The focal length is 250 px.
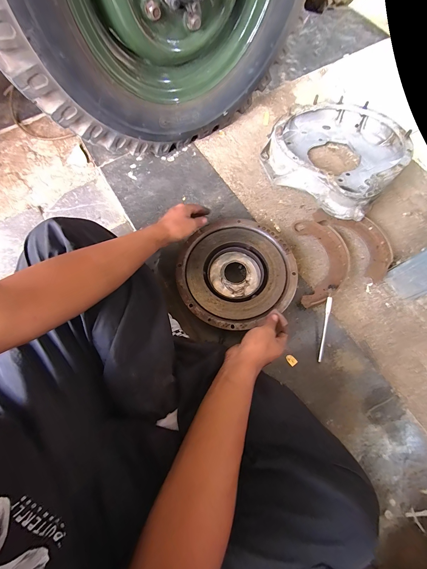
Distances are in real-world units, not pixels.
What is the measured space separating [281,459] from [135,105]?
75.8 centimetres

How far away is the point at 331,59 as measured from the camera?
34.94 inches

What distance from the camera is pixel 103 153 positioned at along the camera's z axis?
0.77 meters

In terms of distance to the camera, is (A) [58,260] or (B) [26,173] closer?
(A) [58,260]

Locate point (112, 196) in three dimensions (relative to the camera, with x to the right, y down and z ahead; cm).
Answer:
(-29.3, -25.6, 72.1)

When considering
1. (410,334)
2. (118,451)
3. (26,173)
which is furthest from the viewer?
(26,173)

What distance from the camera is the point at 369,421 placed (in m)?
0.49

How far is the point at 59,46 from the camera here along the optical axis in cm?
42.9

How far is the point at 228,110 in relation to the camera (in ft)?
2.37

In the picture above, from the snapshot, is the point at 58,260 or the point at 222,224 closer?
the point at 58,260

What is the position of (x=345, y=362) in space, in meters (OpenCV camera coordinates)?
(0.286, 0.170, 0.536)

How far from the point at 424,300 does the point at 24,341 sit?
74.5cm

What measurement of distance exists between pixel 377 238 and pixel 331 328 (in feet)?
0.82

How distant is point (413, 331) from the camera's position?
54.8cm

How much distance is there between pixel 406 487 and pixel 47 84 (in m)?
1.00

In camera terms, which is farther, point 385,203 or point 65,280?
point 385,203

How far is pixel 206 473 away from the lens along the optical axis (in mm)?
283

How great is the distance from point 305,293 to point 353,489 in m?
0.38

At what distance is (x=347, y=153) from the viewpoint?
74.4 centimetres

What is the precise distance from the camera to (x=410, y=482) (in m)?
0.46

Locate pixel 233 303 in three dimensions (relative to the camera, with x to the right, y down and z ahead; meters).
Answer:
(0.044, 0.041, 0.538)

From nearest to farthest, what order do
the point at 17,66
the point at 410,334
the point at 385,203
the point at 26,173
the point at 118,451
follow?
the point at 118,451, the point at 17,66, the point at 410,334, the point at 385,203, the point at 26,173

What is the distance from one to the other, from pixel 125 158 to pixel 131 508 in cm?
83.7
